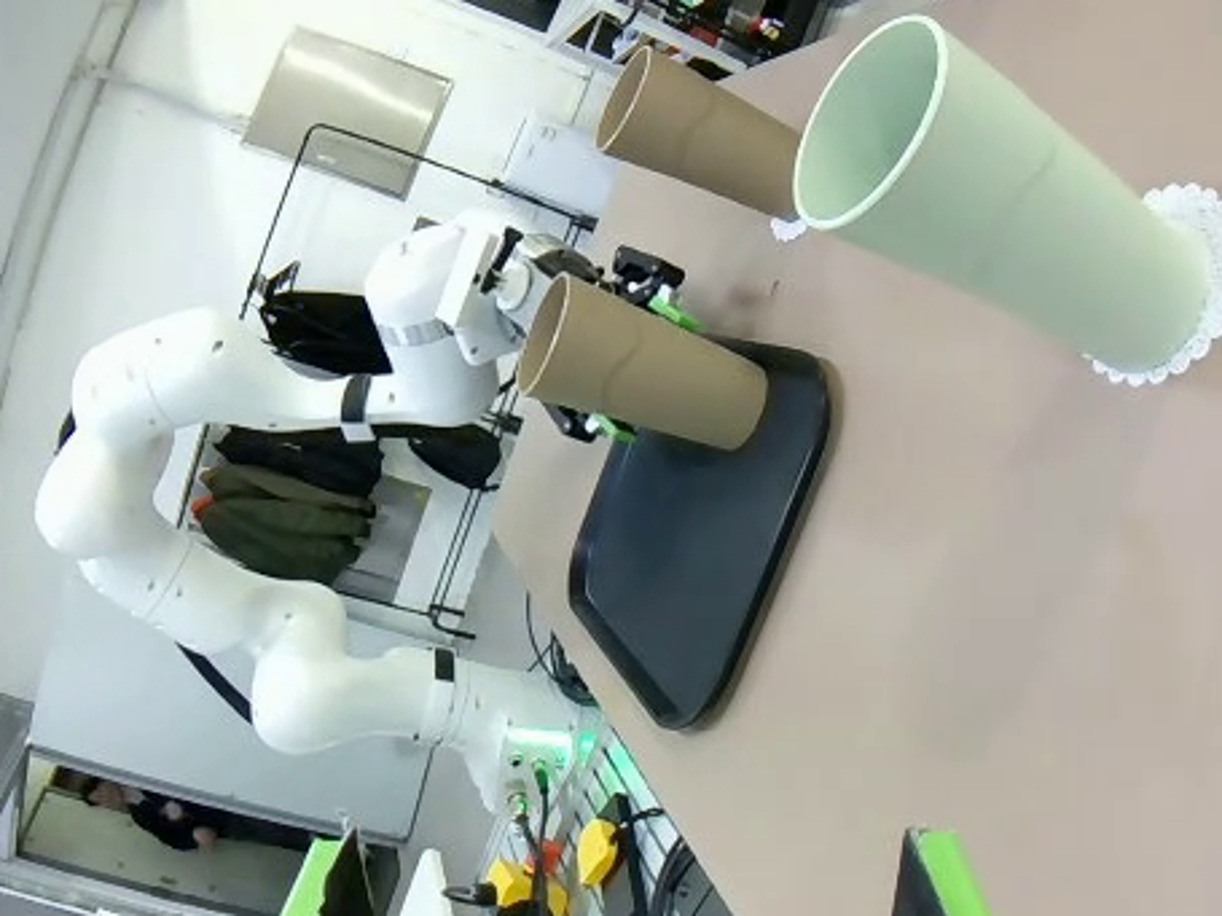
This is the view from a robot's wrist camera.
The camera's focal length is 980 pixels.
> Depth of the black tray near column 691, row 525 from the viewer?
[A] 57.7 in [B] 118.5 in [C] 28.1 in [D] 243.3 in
[C] 28.1 in
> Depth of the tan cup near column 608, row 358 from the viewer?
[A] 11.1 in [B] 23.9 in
[B] 23.9 in
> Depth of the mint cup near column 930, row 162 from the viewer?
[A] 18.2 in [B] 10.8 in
[B] 10.8 in
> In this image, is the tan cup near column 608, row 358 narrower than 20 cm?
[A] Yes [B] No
[A] Yes
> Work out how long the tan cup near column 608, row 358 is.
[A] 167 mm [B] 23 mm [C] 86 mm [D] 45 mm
[A] 167 mm
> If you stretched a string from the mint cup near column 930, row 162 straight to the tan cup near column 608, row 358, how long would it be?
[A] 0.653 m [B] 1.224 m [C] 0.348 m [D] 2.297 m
[C] 0.348 m
